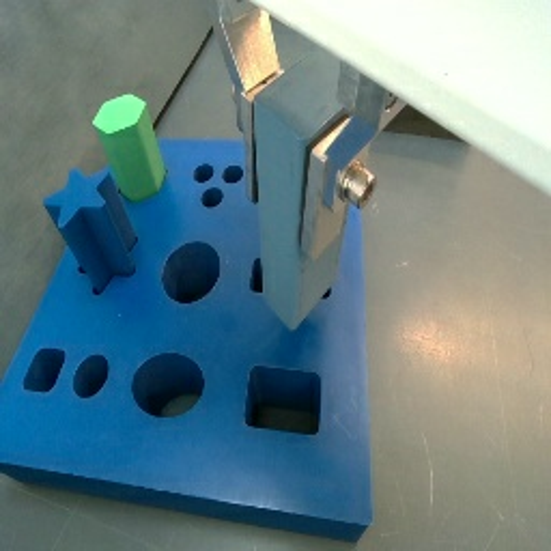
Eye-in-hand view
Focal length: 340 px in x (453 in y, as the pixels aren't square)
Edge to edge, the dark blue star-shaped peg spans 0.043 metres.
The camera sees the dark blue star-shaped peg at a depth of 0.216 metres.
